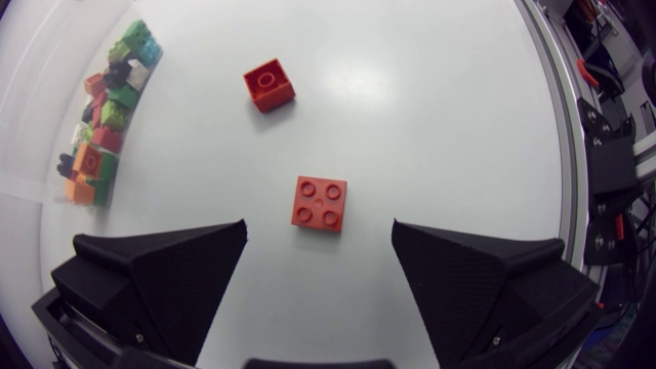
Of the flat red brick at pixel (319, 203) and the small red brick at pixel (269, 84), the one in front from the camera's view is the flat red brick.
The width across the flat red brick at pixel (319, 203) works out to 3 cm.
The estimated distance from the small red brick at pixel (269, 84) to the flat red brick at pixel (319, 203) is 10 cm.
